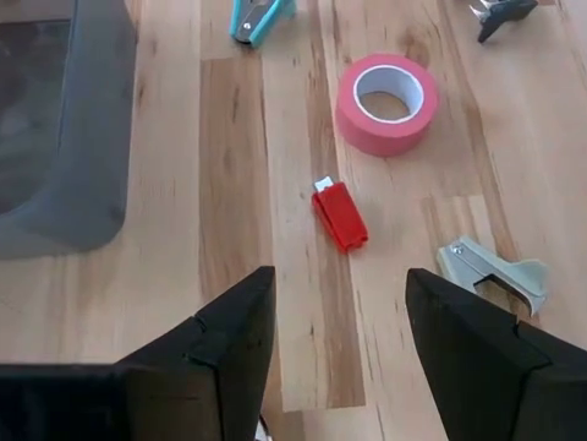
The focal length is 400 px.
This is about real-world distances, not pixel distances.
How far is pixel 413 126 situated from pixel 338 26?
110 millimetres

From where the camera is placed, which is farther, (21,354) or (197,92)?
(197,92)

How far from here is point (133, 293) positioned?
0.23 meters

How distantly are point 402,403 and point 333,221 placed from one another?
0.10m

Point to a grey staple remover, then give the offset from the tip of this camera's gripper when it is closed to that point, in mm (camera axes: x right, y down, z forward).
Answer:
(494, 266), offset (95, 5, 100)

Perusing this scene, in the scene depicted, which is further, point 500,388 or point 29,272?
point 29,272

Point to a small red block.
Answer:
(340,218)

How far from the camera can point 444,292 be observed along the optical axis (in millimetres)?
86

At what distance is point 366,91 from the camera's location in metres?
0.26

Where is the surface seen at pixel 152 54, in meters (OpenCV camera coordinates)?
(-0.101, -0.118, 0.286)

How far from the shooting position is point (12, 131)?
10.54 inches

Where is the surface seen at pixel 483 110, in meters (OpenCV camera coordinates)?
(0.129, -0.074, 0.264)

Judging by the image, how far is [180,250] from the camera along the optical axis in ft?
0.78

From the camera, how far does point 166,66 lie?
28.2cm

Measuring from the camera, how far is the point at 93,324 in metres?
0.23

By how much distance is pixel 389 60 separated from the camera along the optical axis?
248mm

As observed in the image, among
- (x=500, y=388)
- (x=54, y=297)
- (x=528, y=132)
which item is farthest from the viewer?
(x=528, y=132)

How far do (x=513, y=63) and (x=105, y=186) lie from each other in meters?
0.28

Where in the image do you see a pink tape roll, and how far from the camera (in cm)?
(389, 103), 26.7 cm

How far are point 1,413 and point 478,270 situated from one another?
217 millimetres
